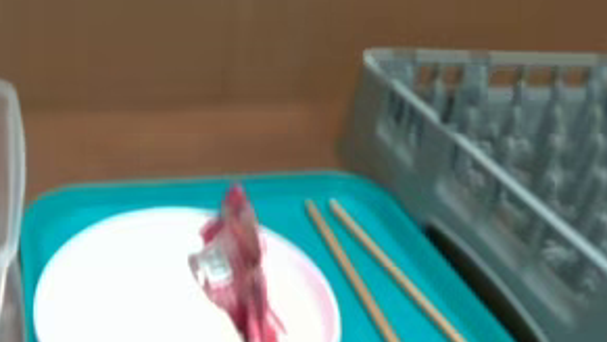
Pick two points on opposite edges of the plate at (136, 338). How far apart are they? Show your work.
Actual size ≈ 18.3 cm
Edges: (34, 323), (338, 323)
Size in the image = 338 − 34 = 304 px
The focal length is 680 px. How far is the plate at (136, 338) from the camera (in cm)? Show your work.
Distance = focal length × actual size ÷ size in the image = 680 × 18.3 ÷ 304 = 40.9 cm
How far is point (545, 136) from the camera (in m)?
0.733
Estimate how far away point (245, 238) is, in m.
0.448
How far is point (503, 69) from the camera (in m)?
0.744
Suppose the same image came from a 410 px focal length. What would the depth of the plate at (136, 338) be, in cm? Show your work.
Distance = focal length × actual size ÷ size in the image = 410 × 18.3 ÷ 304 = 24.7 cm
